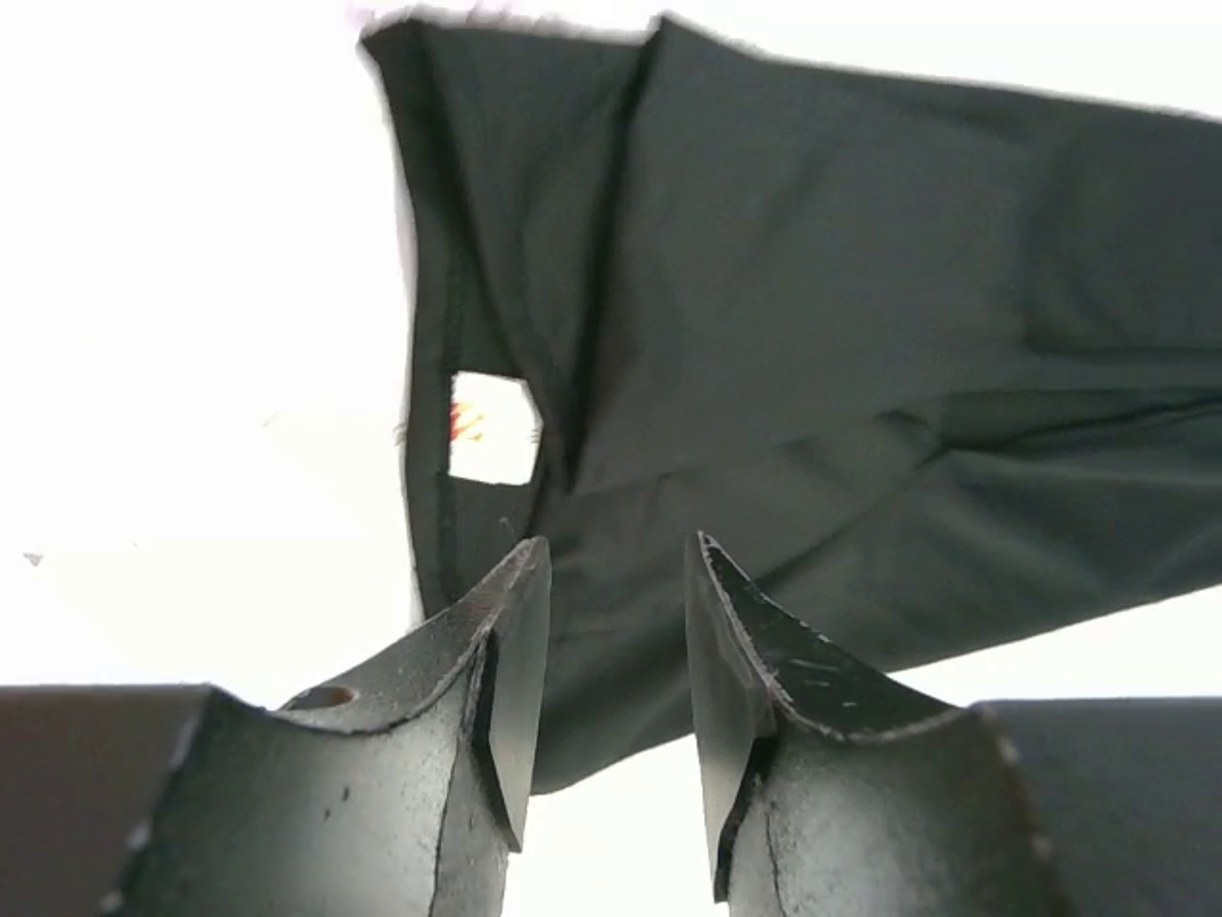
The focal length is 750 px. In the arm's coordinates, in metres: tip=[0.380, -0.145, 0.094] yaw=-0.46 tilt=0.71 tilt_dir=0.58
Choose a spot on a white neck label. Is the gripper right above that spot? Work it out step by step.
White neck label: pixel (493, 426)
Where the gripper would land: (509, 456)
Error right in the picture: about -0.004 m
Error up in the picture: about 0.009 m
Picture right, in the arm's axes = (cos(yaw), sin(yaw)) = (cos(-0.46), sin(-0.46)) = (0.896, -0.444)
Picture up, in the arm's axes = (-sin(yaw), cos(yaw)) = (0.444, 0.896)
Move = error right * picture right + error up * picture up = -0.004 * (0.896, -0.444) + 0.009 * (0.444, 0.896) = (0.000, 0.010) m
New position = tip + move = (0.380, -0.145) + (0.000, 0.010) = (0.380, -0.135) m
Length of the move = sqrt(0.000^2 + 0.010^2) = 0.010 m
Lined up (within 0.02 m)? 0.010 < 0.02, so yes
